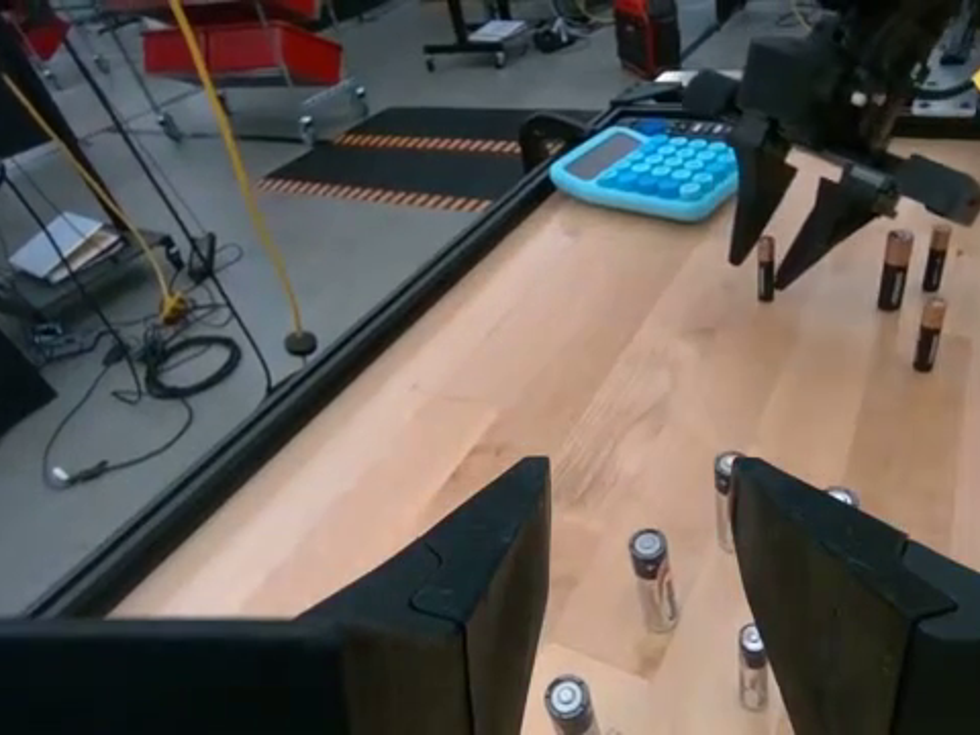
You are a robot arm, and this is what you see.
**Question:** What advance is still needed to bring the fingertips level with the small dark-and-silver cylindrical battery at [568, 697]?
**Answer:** 62 mm

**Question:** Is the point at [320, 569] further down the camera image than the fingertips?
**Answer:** yes

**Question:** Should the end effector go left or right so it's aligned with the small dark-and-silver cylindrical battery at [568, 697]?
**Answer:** left

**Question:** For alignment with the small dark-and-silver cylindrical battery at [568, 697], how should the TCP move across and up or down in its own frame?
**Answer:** left: 17 mm, then down: 109 mm

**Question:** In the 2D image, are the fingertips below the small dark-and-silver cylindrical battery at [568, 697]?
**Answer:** no

